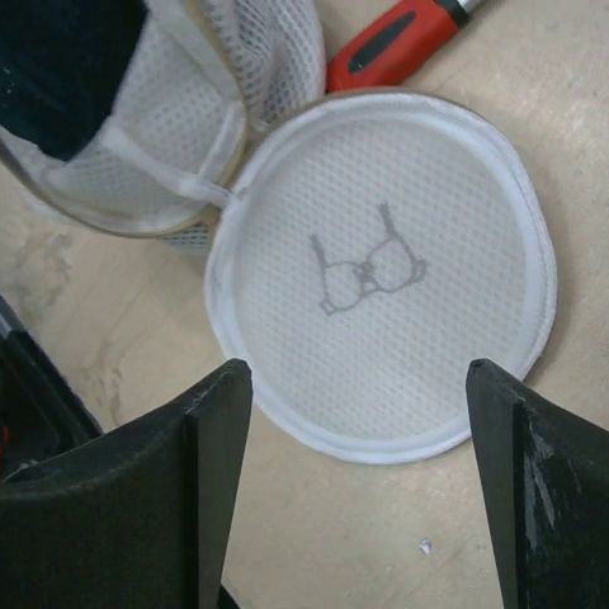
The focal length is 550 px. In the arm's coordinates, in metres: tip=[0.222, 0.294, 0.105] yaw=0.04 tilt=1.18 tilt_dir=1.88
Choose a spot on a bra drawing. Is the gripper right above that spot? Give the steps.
Bra drawing: pixel (369, 273)
Spot straight below the gripper: (489, 388)
Error right in the picture ~ -0.050 m
Error up in the picture ~ 0.054 m
Picture right, in the arm's axes = (cos(yaw), sin(yaw)) = (cos(0.04), sin(0.04)) = (0.999, 0.040)
Picture up, in the arm's axes = (-sin(yaw), cos(yaw)) = (-0.040, 0.999)
Move = error right * picture right + error up * picture up = -0.050 * (0.999, 0.040) + 0.054 * (-0.040, 0.999) = (-0.052, 0.052) m
Target = tip + move = (0.222, 0.294) + (-0.052, 0.052) = (0.170, 0.346) m
Distance to move = sqrt((-0.052)**2 + 0.052**2) = 0.074 m
Lined up (within 0.02 m)? 0.074 >= 0.02, so no
